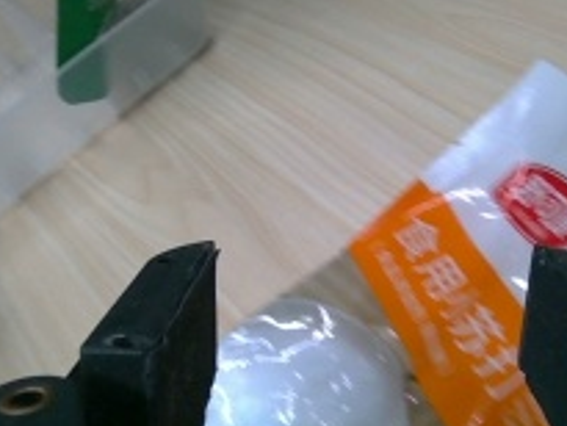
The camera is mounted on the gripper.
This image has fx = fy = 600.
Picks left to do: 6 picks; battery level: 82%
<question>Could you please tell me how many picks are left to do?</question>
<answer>6 picks</answer>
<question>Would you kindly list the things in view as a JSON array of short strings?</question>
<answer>["black gripper fingers", "orange and white plastic packet", "shiny rounded white item", "translucent plastic container", "green item", "light wood-grain surface"]</answer>
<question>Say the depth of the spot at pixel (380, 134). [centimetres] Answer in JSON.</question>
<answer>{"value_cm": 29.2}</answer>
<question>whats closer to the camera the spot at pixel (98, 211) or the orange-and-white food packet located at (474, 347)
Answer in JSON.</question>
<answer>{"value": "orange-and-white food packet located at (474, 347)"}</answer>
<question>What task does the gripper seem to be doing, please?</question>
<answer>Reaching for an item on the table</answer>
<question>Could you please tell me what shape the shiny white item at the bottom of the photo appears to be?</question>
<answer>Rounded, like a dome</answer>
